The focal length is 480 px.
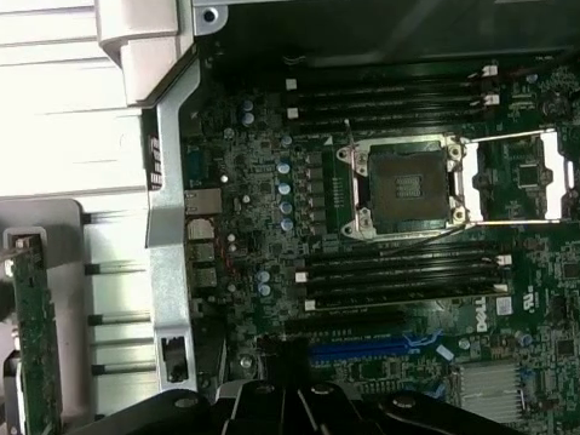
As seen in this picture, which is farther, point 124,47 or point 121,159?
point 121,159

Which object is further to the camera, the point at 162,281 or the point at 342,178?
the point at 342,178

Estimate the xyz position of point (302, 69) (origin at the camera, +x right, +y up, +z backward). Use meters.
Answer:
(0.008, 0.105, -0.339)

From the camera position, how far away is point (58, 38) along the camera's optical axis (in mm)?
350

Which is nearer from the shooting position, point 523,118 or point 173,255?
point 173,255

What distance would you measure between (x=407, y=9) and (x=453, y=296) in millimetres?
208

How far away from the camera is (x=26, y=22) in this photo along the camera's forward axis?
348 millimetres

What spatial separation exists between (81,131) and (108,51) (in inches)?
6.57

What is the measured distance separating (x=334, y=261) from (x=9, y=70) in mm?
288

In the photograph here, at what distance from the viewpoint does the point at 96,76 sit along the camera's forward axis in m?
0.353

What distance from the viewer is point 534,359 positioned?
37.3 cm

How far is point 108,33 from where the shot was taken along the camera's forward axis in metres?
0.197

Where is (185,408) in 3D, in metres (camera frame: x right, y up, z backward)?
(-0.022, -0.040, -0.097)

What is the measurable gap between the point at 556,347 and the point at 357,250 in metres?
0.170

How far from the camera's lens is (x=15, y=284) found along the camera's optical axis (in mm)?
273

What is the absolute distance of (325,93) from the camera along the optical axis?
347 mm

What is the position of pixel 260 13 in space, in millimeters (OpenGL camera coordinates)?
(-13, 92, -215)

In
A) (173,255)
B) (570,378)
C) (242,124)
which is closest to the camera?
(173,255)

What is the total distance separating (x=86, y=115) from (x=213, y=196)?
128 millimetres

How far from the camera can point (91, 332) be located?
36.2 cm

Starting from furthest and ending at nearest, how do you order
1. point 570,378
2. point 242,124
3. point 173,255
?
point 570,378, point 242,124, point 173,255

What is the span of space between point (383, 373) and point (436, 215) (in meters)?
0.125

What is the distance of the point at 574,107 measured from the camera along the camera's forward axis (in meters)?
0.370
